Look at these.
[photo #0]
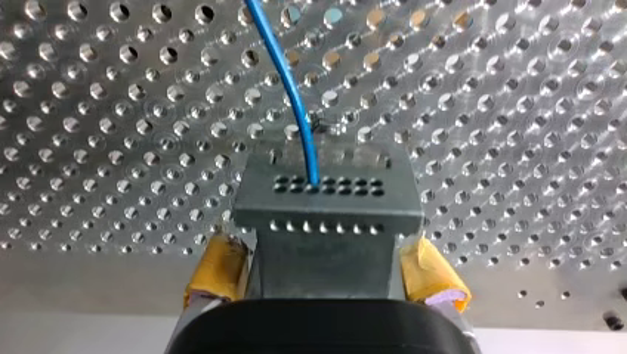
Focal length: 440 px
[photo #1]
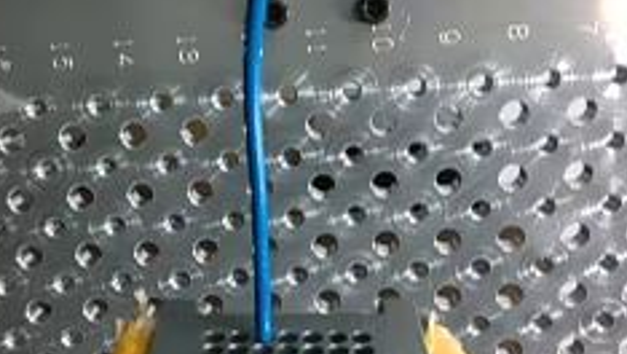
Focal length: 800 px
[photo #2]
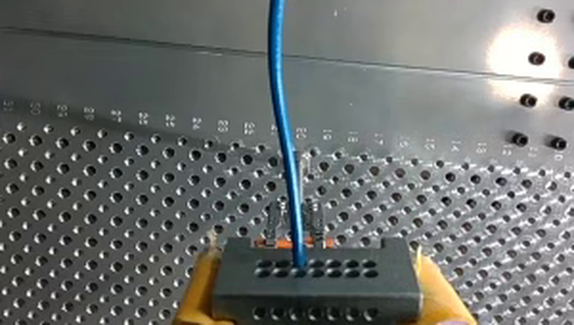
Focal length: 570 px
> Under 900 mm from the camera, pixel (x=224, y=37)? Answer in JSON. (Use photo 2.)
{"value": true}
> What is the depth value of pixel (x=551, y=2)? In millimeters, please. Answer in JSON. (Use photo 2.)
{"value_mm": 413}
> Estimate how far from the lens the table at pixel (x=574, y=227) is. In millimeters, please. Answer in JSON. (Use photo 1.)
{"value_mm": 266}
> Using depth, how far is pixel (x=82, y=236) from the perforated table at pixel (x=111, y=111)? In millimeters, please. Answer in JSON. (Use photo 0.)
{"value_mm": 98}
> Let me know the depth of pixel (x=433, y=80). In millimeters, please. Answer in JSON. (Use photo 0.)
{"value_mm": 224}
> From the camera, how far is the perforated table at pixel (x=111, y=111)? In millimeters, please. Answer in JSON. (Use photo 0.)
{"value_mm": 238}
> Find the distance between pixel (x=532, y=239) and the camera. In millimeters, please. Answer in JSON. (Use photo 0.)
{"value_mm": 283}
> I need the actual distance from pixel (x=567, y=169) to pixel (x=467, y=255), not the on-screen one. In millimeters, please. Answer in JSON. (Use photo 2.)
{"value_mm": 102}
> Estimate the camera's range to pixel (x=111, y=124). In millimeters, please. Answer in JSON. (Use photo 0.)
{"value_mm": 243}
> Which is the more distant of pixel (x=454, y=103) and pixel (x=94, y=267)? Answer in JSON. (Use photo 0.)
{"value": "pixel (x=94, y=267)"}
